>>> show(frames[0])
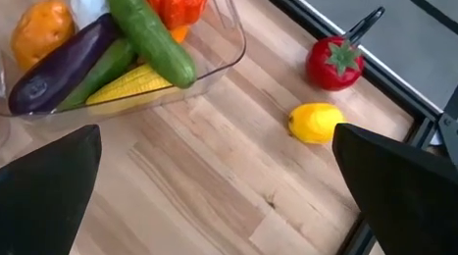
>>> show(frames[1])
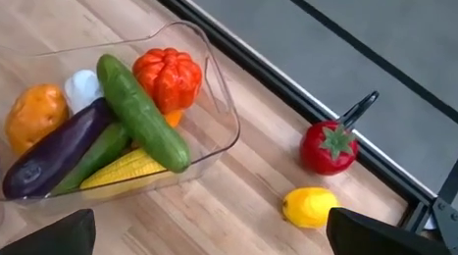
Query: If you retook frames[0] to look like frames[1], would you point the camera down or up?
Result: Up.
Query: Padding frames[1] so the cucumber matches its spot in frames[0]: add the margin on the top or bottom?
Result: Bottom.
